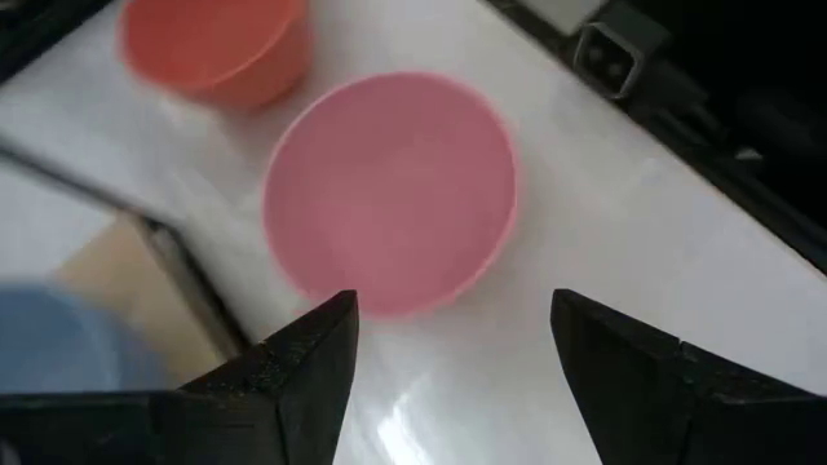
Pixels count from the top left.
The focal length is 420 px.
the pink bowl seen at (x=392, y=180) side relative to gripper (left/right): left
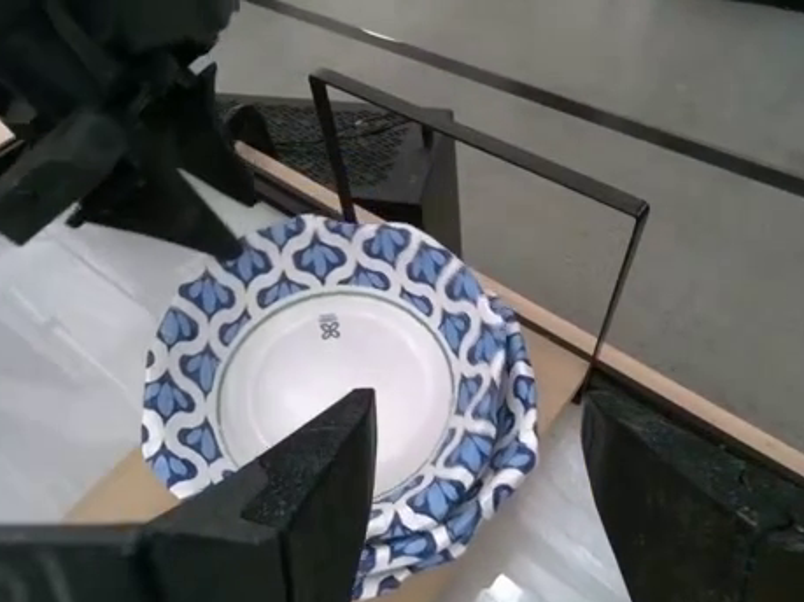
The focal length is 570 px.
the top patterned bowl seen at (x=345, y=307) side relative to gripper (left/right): left
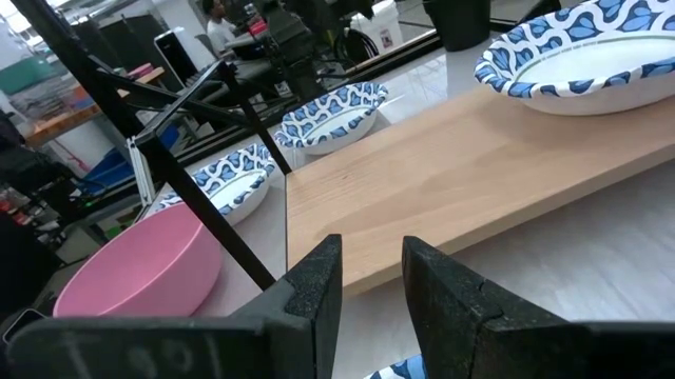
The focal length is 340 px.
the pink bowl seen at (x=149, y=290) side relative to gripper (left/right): left
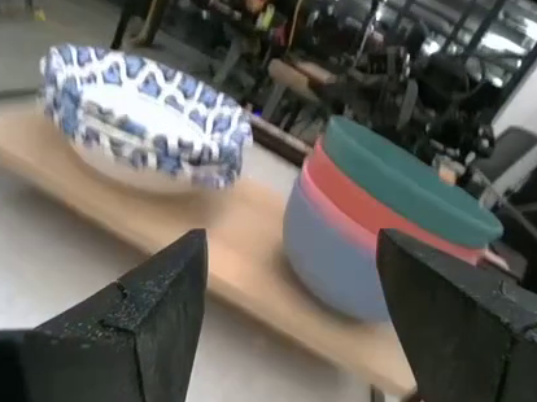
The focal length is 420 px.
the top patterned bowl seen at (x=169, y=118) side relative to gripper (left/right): left
